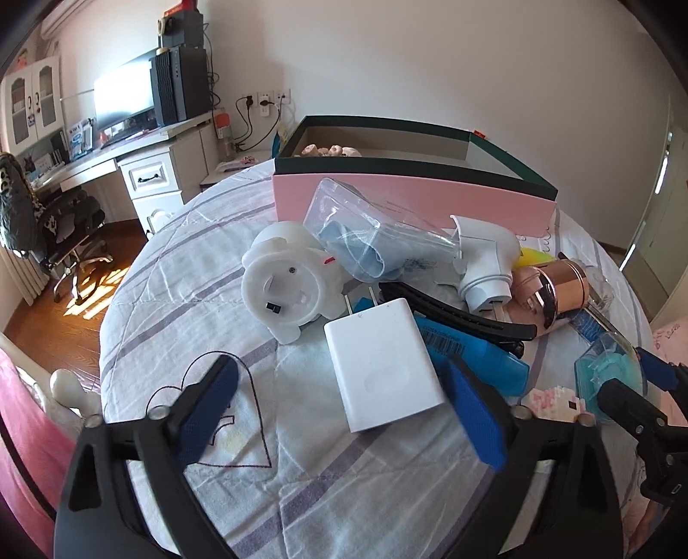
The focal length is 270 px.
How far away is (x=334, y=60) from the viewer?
36.69 inches

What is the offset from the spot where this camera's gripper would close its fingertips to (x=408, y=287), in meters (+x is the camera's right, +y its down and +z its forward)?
(0.038, -0.032, 0.008)

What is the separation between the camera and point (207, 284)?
0.158 meters

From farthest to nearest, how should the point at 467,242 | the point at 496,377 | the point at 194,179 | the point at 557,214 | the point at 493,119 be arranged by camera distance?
1. the point at 493,119
2. the point at 194,179
3. the point at 557,214
4. the point at 467,242
5. the point at 496,377

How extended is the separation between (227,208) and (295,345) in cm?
16.7

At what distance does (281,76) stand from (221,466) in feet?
4.673

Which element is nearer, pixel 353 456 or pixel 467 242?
pixel 353 456

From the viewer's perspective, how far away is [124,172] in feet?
2.474

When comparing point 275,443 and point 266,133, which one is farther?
point 266,133

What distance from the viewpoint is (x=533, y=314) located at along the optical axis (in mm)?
128

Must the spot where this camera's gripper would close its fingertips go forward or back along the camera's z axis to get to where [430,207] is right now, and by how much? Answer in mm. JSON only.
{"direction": "forward", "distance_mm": 77}

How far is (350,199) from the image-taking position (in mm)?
119

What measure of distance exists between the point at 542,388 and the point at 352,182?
19.2cm

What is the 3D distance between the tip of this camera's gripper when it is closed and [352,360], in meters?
0.031

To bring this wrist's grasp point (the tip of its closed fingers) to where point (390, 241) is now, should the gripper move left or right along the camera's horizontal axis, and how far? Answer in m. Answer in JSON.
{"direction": "right", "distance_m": 0.023}

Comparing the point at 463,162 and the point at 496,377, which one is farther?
the point at 463,162

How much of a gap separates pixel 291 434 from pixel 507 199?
245mm

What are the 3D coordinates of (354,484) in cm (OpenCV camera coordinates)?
(0.6, 7.8, 8.1)

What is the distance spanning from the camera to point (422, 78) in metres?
0.973

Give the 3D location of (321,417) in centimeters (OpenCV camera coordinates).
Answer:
(-0.7, 5.8, 10.3)

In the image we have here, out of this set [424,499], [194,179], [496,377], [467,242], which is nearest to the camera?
[424,499]

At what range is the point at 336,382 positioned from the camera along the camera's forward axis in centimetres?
11.6

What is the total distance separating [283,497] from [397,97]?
4.718 ft

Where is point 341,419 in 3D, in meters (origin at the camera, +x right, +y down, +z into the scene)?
(0.002, 0.058, 0.102)

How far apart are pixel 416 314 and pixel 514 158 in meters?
0.278

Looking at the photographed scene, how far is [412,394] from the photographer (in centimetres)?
9.0

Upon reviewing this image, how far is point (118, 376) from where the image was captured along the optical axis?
10.5cm
